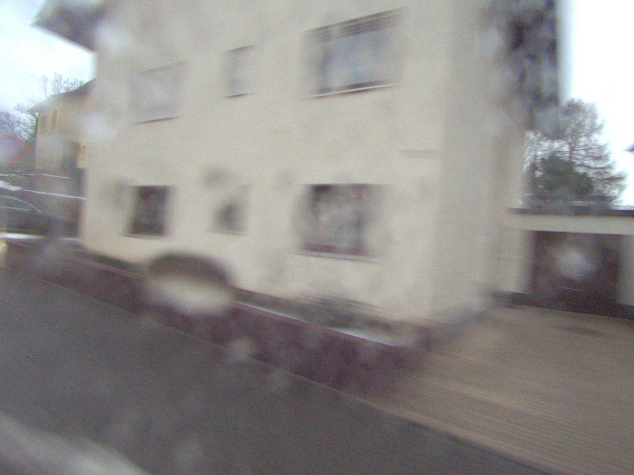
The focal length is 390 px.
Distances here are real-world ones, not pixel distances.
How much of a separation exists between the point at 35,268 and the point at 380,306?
698 centimetres

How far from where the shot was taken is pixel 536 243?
36.6 ft

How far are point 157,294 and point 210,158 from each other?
319cm

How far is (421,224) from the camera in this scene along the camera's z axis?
545 centimetres

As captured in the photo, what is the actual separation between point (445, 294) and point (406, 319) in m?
0.65

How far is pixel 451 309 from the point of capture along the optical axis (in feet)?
17.9

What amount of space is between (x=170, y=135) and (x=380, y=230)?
17.4ft

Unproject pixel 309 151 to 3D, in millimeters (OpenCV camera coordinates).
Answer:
(-121, -1376, 6550)

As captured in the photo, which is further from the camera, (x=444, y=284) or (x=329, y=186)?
(x=329, y=186)

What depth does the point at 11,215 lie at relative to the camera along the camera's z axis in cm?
1657

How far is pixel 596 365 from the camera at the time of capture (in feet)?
18.0

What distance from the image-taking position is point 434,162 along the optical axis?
5.38 meters

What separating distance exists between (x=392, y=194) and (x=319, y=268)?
164 cm

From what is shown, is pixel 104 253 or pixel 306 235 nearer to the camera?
pixel 306 235

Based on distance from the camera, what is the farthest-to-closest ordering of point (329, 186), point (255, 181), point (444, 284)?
point (255, 181)
point (329, 186)
point (444, 284)

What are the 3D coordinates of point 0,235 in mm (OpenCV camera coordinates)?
(-11078, -62, 14179)

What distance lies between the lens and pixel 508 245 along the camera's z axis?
11.2 meters

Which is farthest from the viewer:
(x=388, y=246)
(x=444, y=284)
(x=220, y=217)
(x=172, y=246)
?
(x=172, y=246)

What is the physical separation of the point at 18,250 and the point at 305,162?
660 centimetres

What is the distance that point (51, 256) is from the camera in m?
7.65

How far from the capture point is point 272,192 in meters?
6.92

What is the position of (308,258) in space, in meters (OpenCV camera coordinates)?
(-0.13, 0.33, 6.44)

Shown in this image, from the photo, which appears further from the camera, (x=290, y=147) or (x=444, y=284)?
(x=290, y=147)
